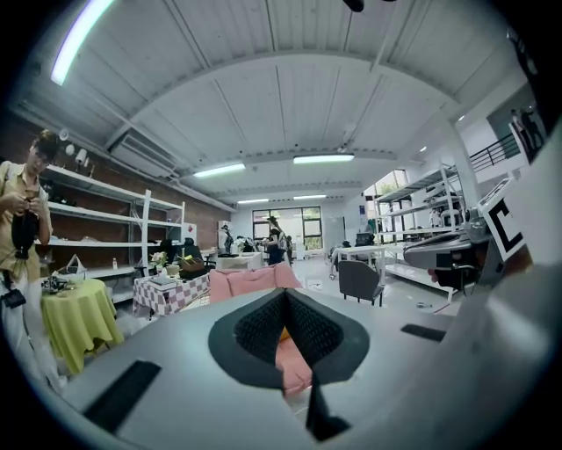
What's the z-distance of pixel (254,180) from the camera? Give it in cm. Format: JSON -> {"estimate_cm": 401.7}
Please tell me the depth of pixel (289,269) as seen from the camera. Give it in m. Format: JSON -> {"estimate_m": 1.037}
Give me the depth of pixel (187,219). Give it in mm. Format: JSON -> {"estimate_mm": 3478}
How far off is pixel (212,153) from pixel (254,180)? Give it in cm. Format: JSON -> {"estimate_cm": 170.8}
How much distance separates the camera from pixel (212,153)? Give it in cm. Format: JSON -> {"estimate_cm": 240.8}
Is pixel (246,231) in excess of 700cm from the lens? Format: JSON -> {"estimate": false}
